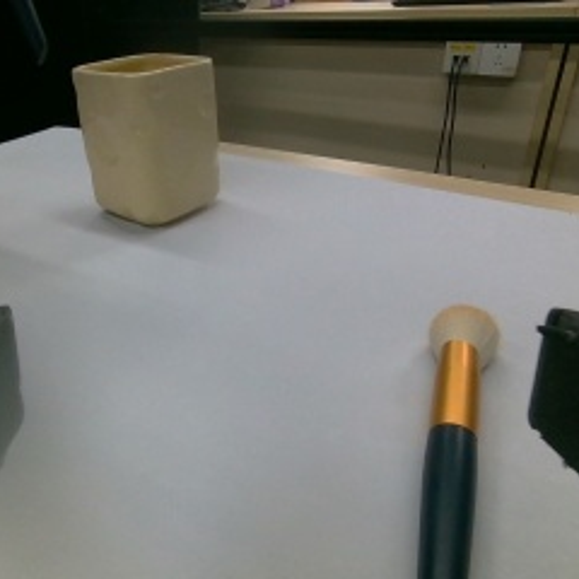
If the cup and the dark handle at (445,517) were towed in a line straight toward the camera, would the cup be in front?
no
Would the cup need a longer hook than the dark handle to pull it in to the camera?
yes
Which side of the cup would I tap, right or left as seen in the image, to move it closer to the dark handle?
left
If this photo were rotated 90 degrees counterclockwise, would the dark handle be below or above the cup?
above
